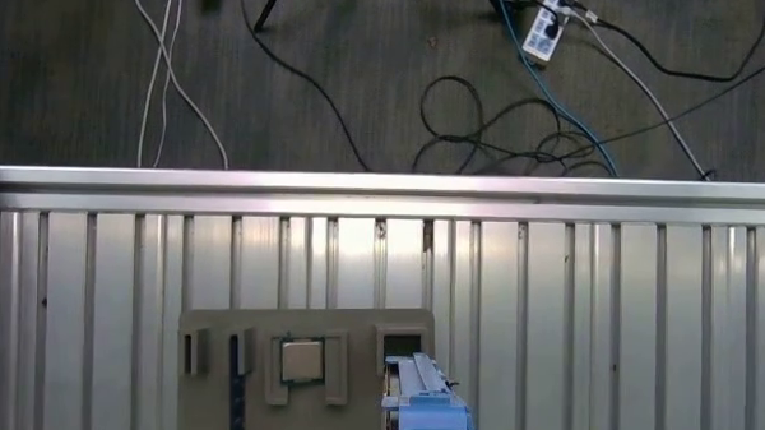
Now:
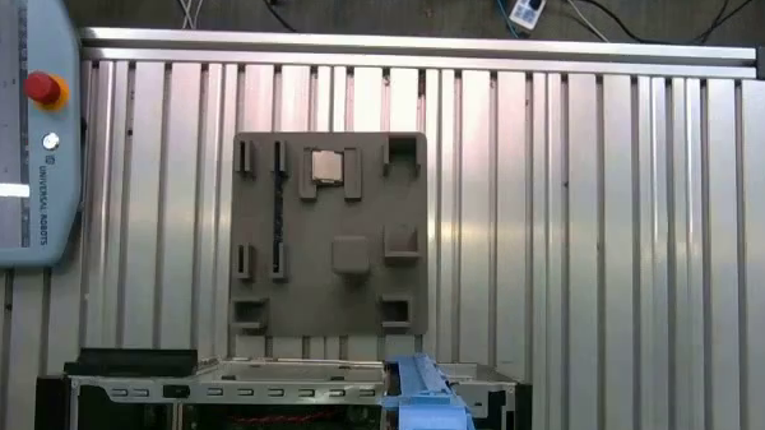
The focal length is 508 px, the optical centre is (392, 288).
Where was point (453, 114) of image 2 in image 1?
[469, 278]
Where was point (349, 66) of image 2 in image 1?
[332, 216]
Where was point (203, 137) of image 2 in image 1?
[140, 314]
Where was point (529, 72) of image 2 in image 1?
[570, 221]
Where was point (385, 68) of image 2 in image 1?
[379, 218]
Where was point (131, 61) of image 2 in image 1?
[44, 212]
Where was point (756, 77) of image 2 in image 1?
out of view
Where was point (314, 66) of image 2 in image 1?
[284, 217]
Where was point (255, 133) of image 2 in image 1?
[207, 312]
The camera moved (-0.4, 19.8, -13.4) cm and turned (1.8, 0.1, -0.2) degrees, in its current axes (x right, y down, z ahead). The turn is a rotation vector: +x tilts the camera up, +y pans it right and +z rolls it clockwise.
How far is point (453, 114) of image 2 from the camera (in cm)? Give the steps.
Same point in image 1: (469, 278)
Lens distortion: small
Without the rotation = (469, 278) rotated by (-1.8, -0.1, 0.2) degrees = (468, 294)
Disparity in y = 294 - 114 = 180 px
Pixels from centre = 294 - 288 = 6 px
Depth = (focal length * move down - pixels from centre * move ahead) / disparity = (508 * 19.8 - 6 * (-13.4)) / 180 = (10058.4 - (-80.4)) / 180 = 10138.8 / 180 = 56.3 cm
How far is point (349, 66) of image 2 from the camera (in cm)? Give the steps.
Same point in image 1: (332, 216)
Lens distortion: small
Without the rotation = (332, 216) rotated by (-1.8, -0.1, 0.2) degrees = (332, 232)
Disparity in y = 232 - 66 = 166 px
Pixels from centre = 232 - 288 = -56 px
Depth = (focal length * move down - pixels from centre * move ahead) / disparity = (508 * 19.8 - (-56) * (-13.4)) / 166 = (10058.4 - 750.4) / 166 = 9308 / 166 = 56.1 cm
